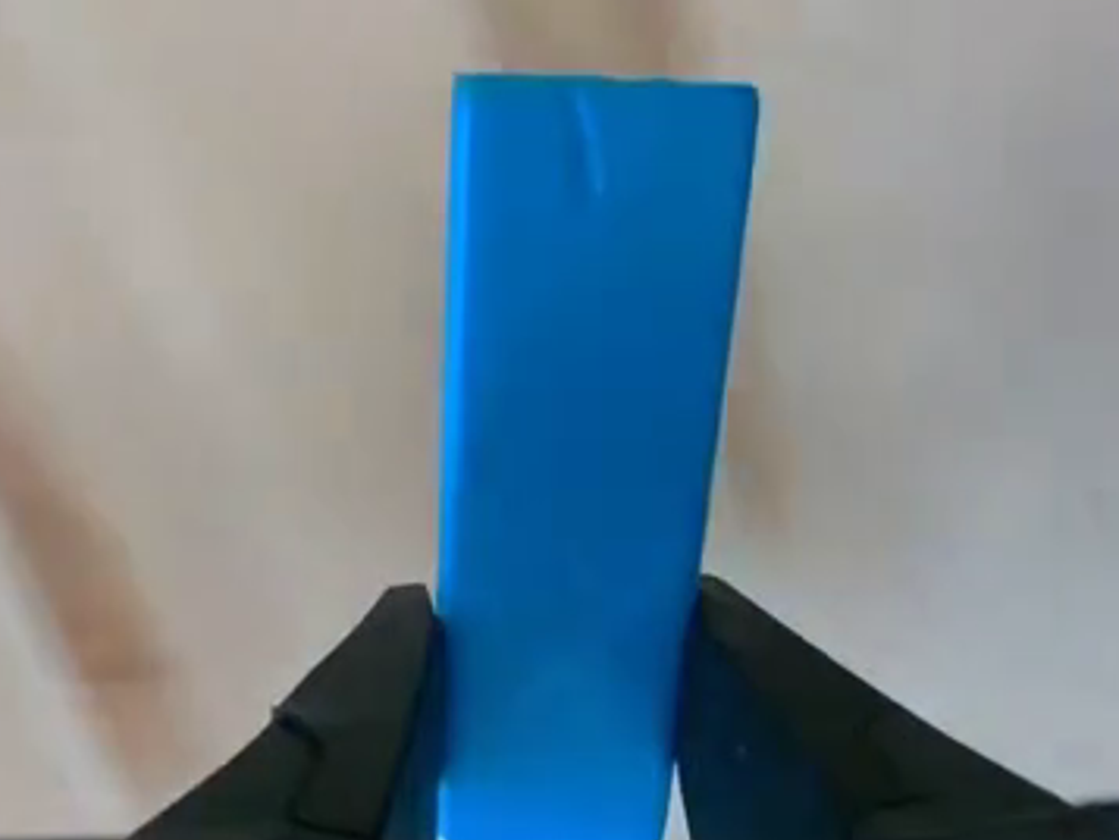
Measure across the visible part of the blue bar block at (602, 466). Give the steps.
True size ~ 2.3 cm
Endpoints: (444, 458), (710, 473)
Size in pixels = sqrt((710 - 444)**2 + (473 - 458)**2) = 266 px
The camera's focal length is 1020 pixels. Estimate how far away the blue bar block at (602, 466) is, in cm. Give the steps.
Depth = focal length * true size / size in pixels = 1020 * 2.3 / 266 = 8.8 cm
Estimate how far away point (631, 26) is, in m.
0.139
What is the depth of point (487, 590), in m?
0.091
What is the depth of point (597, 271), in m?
0.083
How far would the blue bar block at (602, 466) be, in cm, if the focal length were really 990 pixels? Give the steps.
Depth = focal length * true size / size in pixels = 990 * 2.3 / 266 = 8.6 cm
